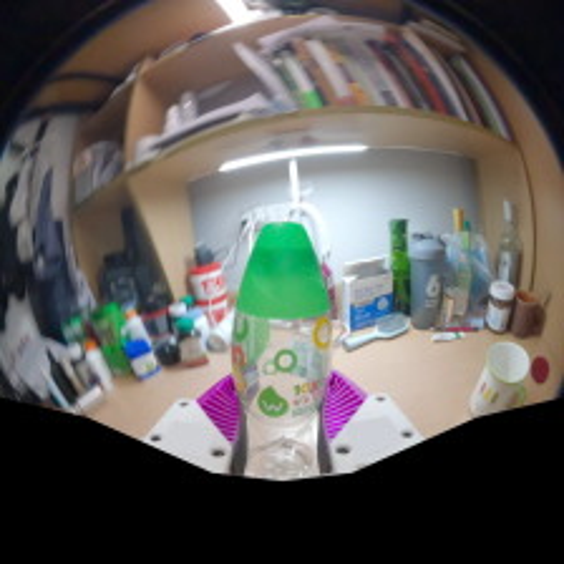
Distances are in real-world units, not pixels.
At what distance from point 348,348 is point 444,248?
0.987 ft

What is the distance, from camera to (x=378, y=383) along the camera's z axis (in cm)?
31.5

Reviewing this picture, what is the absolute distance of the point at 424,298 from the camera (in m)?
0.413

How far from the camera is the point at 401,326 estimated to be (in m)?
0.447

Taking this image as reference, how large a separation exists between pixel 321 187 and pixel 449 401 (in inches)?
26.29

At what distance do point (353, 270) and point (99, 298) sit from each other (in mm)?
801

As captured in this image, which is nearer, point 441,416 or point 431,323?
point 441,416

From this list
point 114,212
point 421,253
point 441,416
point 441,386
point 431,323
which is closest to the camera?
point 441,416

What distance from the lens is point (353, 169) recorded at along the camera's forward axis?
24.47 inches

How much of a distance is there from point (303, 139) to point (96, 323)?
1.884 feet

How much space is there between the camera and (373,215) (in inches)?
25.62

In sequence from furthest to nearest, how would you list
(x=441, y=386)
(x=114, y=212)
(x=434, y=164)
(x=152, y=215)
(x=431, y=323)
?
(x=114, y=212), (x=434, y=164), (x=152, y=215), (x=431, y=323), (x=441, y=386)

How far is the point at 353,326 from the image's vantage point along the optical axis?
48.7 cm

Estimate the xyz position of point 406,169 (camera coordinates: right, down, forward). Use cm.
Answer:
(41.7, -37.2, 58.1)

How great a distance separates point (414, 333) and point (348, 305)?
0.173 m

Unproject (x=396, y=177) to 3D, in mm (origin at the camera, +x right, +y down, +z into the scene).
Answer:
(378, -341, 597)

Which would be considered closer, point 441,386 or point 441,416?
point 441,416

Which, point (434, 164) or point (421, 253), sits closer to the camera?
point (421, 253)

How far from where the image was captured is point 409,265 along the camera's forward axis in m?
0.478

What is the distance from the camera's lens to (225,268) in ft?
2.271

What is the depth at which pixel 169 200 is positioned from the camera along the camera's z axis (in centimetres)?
53.5

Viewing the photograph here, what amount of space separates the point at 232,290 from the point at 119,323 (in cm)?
43.4

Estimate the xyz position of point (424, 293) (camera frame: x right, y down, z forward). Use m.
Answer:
(0.311, 0.027, 0.410)
